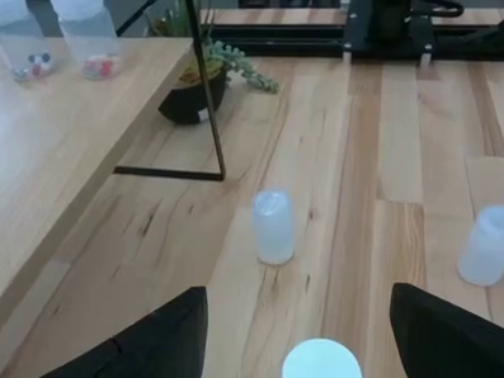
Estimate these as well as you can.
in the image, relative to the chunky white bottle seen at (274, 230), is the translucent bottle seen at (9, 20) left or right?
Left
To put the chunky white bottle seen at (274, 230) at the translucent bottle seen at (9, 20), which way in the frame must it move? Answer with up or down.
Up
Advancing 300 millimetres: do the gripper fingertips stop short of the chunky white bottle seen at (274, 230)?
Nope
